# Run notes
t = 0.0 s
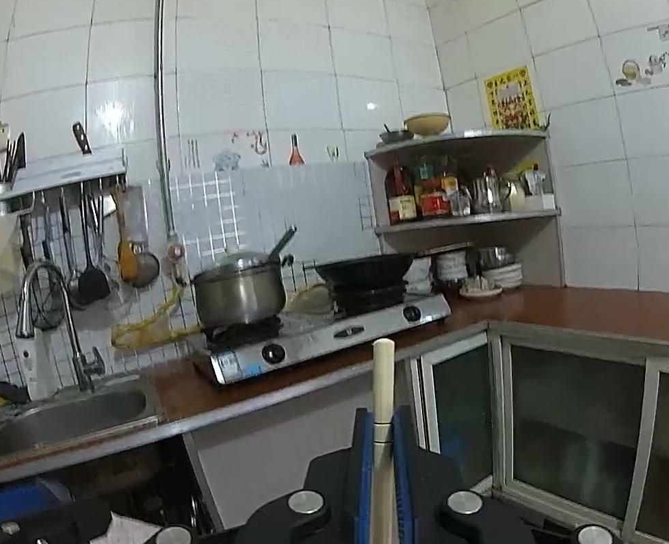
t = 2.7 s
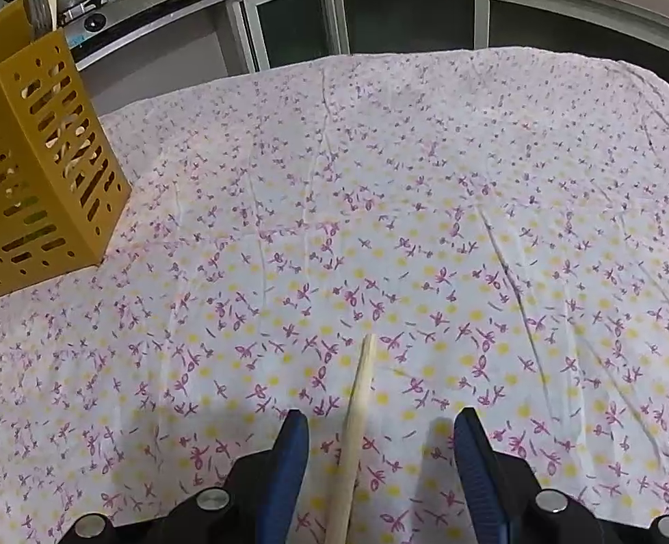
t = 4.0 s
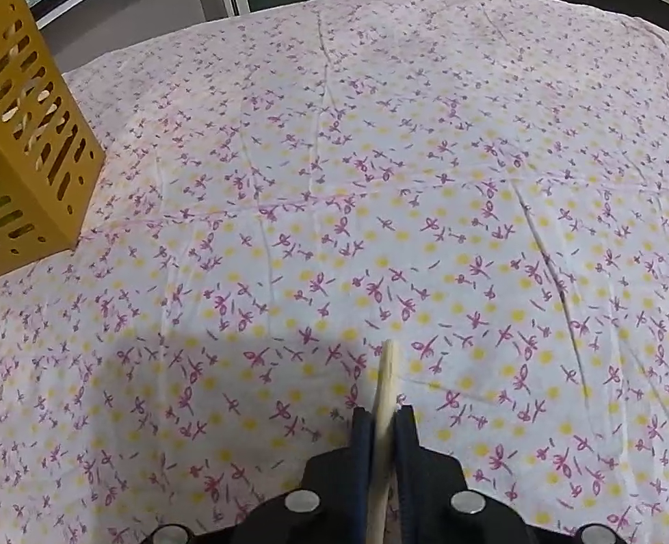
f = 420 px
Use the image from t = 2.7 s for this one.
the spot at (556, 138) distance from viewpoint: 0.22 m
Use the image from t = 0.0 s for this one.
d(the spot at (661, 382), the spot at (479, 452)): 0.67 m
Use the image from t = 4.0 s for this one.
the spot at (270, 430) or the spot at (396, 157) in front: the spot at (270, 430)
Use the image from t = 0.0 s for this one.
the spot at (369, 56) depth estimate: 1.72 m
